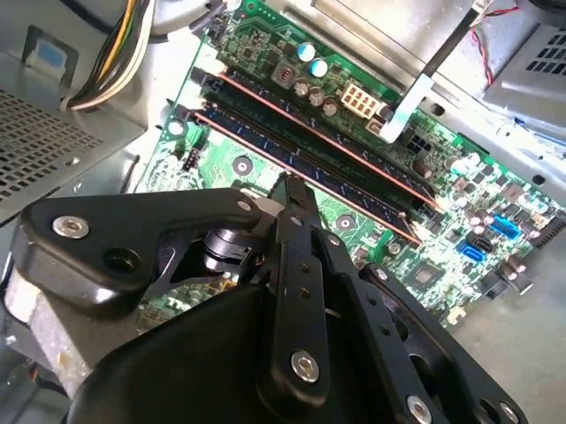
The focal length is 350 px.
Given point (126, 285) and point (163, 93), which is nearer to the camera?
point (126, 285)

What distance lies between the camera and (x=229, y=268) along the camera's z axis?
0.356 feet

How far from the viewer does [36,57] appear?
0.192 metres

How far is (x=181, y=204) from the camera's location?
0.314ft

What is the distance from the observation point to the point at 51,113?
170 mm

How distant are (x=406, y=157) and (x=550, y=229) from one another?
11.0cm

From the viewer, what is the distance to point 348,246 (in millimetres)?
234

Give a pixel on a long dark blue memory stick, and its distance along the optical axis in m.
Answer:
(308, 166), 0.187 m

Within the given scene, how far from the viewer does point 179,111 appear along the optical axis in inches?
6.99

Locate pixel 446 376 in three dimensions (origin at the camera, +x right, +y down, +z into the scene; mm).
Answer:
(41, 42, 87)

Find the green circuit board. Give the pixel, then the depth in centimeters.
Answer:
(442, 169), 20.8 centimeters

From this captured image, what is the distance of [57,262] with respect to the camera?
0.062m

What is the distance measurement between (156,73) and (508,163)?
218 millimetres

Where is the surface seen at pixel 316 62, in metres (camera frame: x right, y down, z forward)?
(0.017, -0.075, 0.176)

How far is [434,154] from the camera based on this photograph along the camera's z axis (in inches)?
8.03

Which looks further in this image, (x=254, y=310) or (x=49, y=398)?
(x=49, y=398)

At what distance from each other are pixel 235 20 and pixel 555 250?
0.773 feet

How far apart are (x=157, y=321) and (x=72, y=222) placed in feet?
0.726

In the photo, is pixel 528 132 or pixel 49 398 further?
pixel 49 398
